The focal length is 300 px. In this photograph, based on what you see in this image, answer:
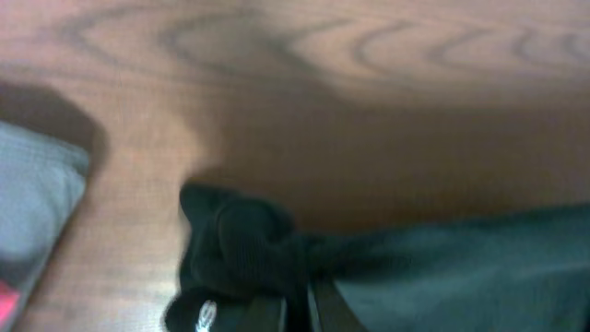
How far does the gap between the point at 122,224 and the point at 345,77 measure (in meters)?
0.271

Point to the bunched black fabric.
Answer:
[244,243]

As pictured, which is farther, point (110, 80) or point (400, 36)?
point (400, 36)

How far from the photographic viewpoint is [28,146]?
209mm

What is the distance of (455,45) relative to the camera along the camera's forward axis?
1.253 ft

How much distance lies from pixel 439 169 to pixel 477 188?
2.32 inches

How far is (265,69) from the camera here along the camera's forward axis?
316mm

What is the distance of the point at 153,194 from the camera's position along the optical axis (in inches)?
10.96

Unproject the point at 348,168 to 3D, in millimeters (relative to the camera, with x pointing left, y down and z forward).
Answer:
(-56, 2, 328)

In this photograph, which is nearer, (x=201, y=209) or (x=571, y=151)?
(x=201, y=209)

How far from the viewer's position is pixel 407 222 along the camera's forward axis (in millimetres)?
340

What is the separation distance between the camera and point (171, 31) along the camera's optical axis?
29.7 cm

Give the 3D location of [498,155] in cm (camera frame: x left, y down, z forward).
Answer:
(-25.9, -1.4, 38.2)

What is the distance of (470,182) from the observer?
1.203 ft

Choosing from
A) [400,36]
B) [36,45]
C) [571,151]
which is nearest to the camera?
[36,45]

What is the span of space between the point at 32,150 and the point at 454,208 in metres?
0.407

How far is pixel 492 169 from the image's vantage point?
0.377 meters

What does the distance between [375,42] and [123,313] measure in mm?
382
